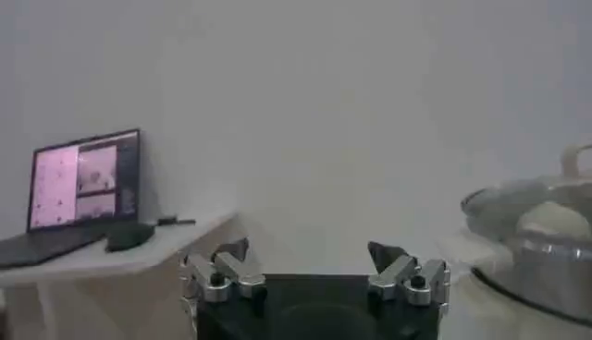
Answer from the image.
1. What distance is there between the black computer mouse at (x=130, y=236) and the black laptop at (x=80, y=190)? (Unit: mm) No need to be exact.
416
